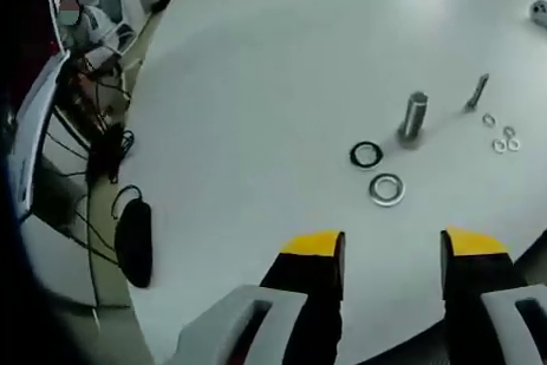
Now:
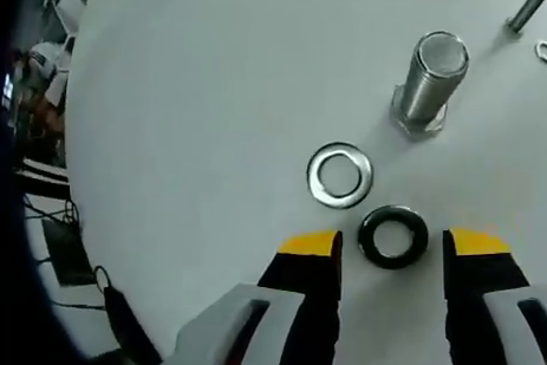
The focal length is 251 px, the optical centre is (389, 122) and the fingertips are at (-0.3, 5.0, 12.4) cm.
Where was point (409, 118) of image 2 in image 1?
[406, 136]
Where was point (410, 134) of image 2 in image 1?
[404, 143]
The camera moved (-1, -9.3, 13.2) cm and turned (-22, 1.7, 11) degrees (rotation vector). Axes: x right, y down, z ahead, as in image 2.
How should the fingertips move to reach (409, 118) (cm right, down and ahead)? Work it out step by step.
Match in image 1: (406, 136)
Lens distortion: small
Without the rotation = (406, 136) rotated by (22, -1.7, -11) degrees = (392, 34)
Shift in y = 34 - 118 = -84 px
Pixels from centre = 34 - 122 = -88 px
Depth = (focal length · move down - pixels from centre · move ahead) / shift = (251 · (-9.3) - (-88) · 13.2) / (-84) = (-2334.3 - (-1161.6)) / (-84) = -1172.7 / (-84) = 14.0 cm
Right of the camera = (x - centre x) · depth / focal length = (409 - 389) · 14.0 / 251 = 1.1 cm
Down from the camera = (y - centre y) · depth / focal length = (118 - 122) · 14.0 / 251 = -0.2 cm
From the fingertips = (right, down, depth) - fingertips = (1.1, -0.2, 14.0) - (-0.3, 5.0, 12.4) = (1.4, -5.2, 1.6) cm
Would closing now pinch that exact spot? no
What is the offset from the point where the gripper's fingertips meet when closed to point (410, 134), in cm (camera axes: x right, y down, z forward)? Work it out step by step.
Match in image 1: (404, 143)
Lens distortion: small
Without the rotation = (404, 143) rotated by (22, -1.7, -11) degrees = (391, 42)
Shift in y = 42 - 134 = -92 px
Pixels from centre = 42 - 122 = -80 px
Depth = (focal length · move down - pixels from centre · move ahead) / shift = (251 · (-9.3) - (-80) · 13.2) / (-92) = (-2334.3 - (-1056)) / (-92) = -1278.3 / (-92) = 13.9 cm
Right of the camera = (x - centre x) · depth / focal length = (410 - 389) · 13.9 / 251 = 1.2 cm
Down from the camera = (y - centre y) · depth / focal length = (134 - 122) · 13.9 / 251 = 0.7 cm
From the fingertips = (right, down, depth) - fingertips = (1.2, 0.7, 13.9) - (-0.3, 5.0, 12.4) = (1.5, -4.3, 1.5) cm
Would closing now pinch that exact spot? no
